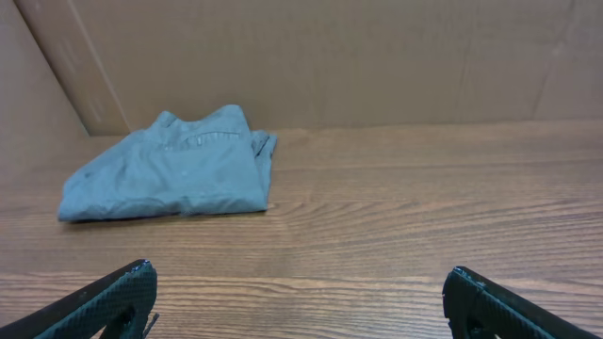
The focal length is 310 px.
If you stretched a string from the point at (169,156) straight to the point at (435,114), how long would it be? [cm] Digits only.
47.7
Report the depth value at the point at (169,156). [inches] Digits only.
18.3
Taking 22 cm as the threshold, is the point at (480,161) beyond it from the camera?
yep
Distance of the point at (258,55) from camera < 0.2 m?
nope
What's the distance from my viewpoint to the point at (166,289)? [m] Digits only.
0.300
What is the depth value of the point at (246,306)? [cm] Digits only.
27.7
